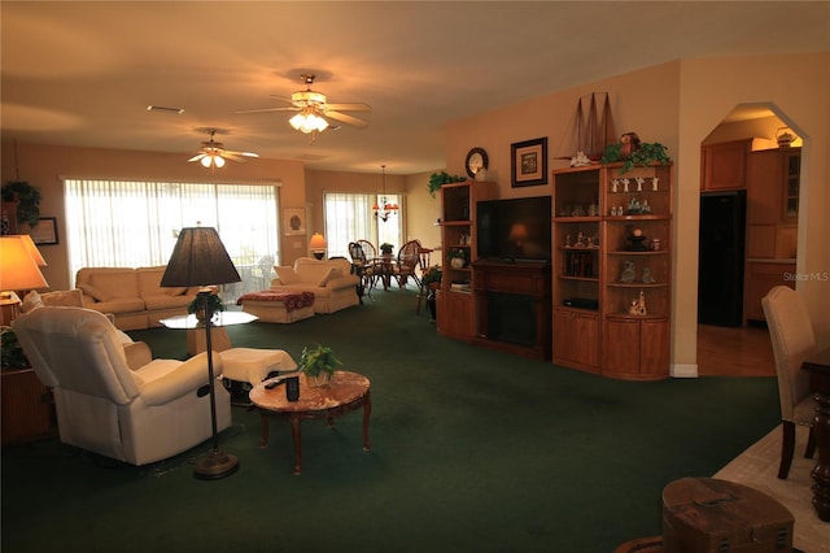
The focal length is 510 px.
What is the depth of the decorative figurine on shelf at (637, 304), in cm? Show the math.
Edges: (640, 290), (640, 315)
Actual size ≈ 23.2 cm
Apparent size = 315 − 290 = 25 px
Distance from the camera = focal length × actual size ÷ apparent size = 510 × 23.2 ÷ 25 = 473.3 cm
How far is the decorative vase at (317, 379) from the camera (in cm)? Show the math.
Edges: (306, 381), (332, 375)
Actual size ≈ 17.3 cm
Apparent size = √((332 − 306)² + (381 − 375)²) = 27 px
Distance from the camera = focal length × actual size ÷ apparent size = 510 × 17.3 ÷ 27 = 326.8 cm
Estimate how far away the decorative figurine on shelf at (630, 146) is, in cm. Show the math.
Edges: (627, 132), (627, 157)
Actual size ≈ 21.8 cm
Apparent size = 157 − 132 = 25 px
Distance from the camera = focal length × actual size ÷ apparent size = 510 × 21.8 ÷ 25 = 444.7 cm
